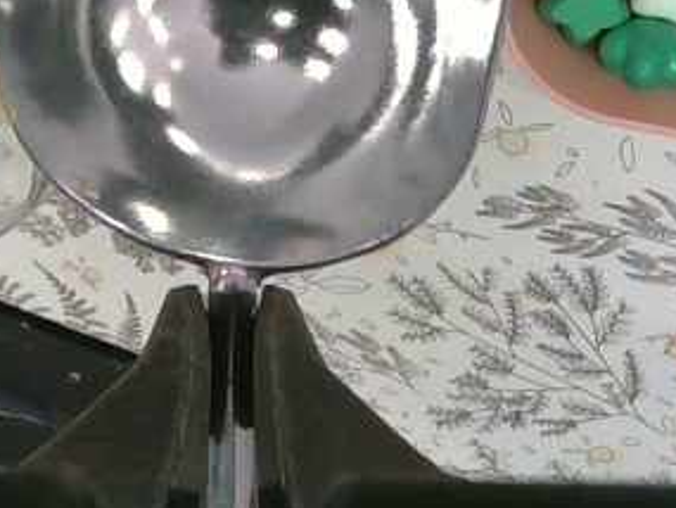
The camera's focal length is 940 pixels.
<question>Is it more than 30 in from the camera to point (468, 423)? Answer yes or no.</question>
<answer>No.</answer>
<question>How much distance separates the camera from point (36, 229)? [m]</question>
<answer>Roughly 0.382 m.</answer>
